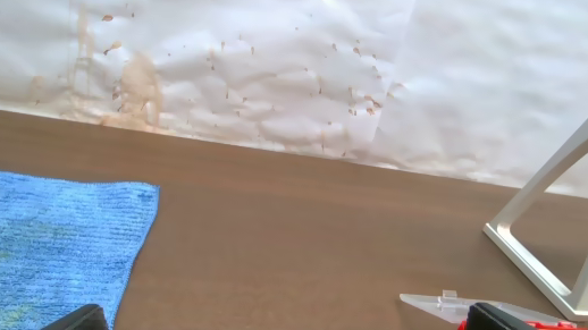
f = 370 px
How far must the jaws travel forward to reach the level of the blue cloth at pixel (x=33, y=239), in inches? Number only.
7.6
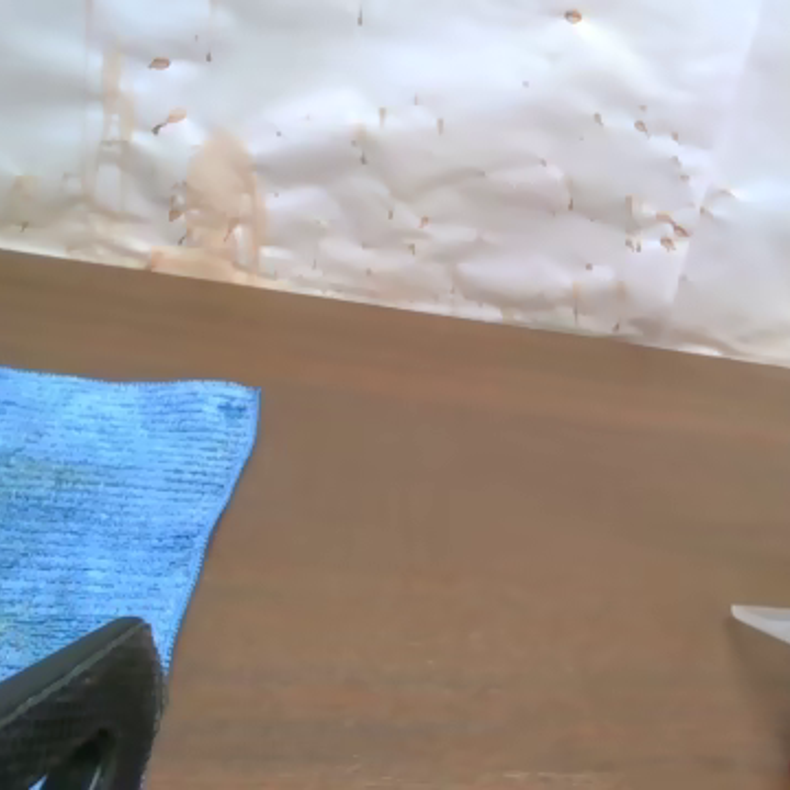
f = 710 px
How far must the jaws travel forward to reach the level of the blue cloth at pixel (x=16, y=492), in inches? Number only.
7.6
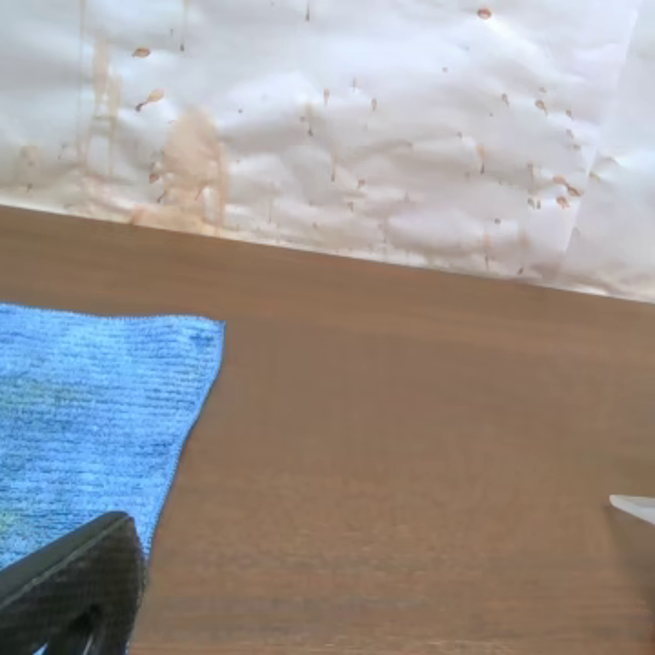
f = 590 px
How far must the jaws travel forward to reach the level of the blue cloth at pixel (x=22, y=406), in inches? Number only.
7.7
